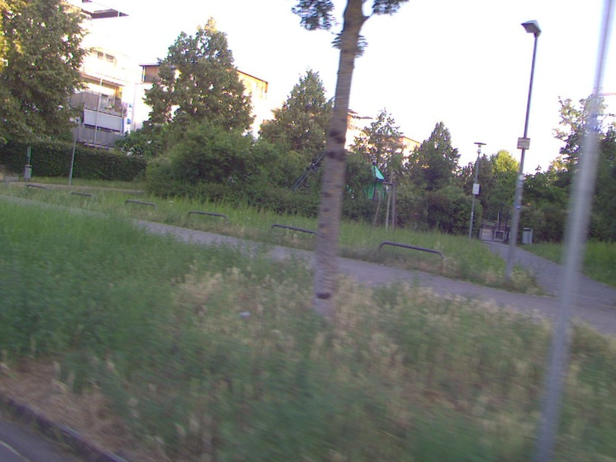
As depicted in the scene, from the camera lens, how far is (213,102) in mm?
34124

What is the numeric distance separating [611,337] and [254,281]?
14.0 ft

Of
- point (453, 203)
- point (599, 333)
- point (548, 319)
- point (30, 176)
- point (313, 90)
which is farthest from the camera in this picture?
point (313, 90)

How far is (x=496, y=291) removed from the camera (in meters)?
8.87

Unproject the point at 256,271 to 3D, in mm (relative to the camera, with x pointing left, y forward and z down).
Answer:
(665, 7340, 521)

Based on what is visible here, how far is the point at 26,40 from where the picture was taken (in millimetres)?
25424

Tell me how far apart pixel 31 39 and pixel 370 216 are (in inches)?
665

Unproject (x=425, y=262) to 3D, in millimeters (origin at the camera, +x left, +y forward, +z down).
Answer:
(-2409, 10808, 626)

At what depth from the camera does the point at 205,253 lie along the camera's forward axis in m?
8.62

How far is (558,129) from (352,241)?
6996cm

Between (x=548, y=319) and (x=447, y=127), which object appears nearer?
(x=548, y=319)

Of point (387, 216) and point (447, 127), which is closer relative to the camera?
point (387, 216)

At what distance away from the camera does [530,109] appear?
29.3ft

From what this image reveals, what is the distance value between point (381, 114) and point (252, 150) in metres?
34.9

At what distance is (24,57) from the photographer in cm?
2459

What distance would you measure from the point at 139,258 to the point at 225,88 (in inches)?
1206

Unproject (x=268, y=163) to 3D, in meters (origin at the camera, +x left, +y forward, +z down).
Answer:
(1.71, 24.83, -2.94)

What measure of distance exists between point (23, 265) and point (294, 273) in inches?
127

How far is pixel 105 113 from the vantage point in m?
50.0

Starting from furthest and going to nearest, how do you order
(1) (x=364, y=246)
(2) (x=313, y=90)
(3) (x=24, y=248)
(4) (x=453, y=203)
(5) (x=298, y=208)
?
(2) (x=313, y=90) > (4) (x=453, y=203) > (5) (x=298, y=208) > (1) (x=364, y=246) > (3) (x=24, y=248)

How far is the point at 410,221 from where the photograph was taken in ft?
79.5

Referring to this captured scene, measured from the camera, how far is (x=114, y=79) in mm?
50130

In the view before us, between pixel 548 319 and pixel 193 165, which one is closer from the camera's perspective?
pixel 548 319
